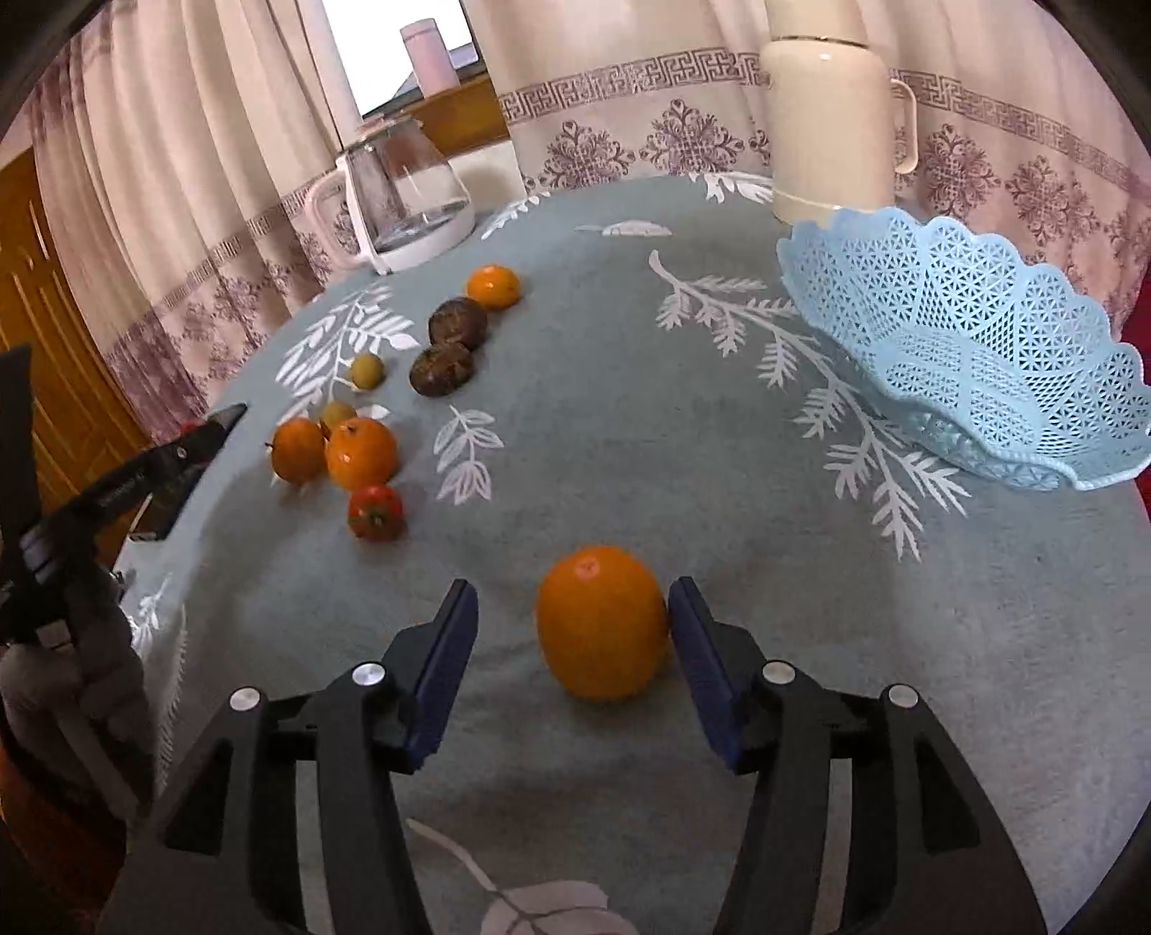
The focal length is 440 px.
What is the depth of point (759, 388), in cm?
19.1
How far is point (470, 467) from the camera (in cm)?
20.5
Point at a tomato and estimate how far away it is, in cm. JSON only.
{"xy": [373, 508], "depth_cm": 17.8}
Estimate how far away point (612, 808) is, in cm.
9.5
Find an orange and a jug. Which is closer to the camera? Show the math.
Orange: at (601, 615), depth ≈ 9.3 cm
Jug: at (409, 206), depth ≈ 45.3 cm
Comparison: 9.3 < 45.3
Answer: orange
